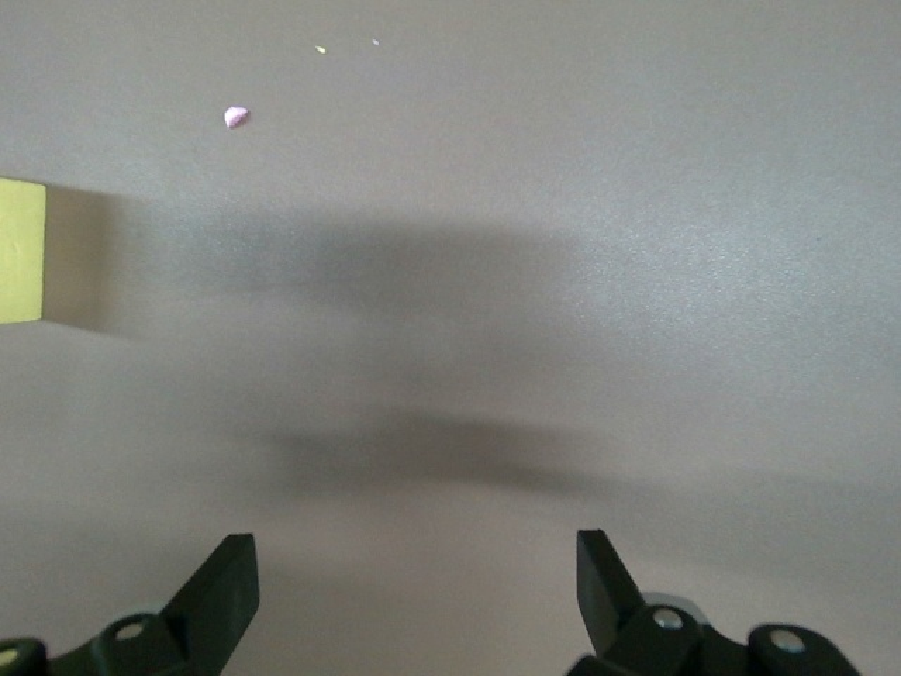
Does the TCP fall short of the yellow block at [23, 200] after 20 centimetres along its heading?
No
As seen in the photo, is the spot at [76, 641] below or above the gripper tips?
Below
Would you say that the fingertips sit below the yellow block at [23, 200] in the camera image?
Yes
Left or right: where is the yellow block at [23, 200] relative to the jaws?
left
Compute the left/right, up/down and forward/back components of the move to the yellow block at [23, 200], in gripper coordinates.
18.0 centimetres left / 11.2 centimetres up / 9.2 centimetres forward
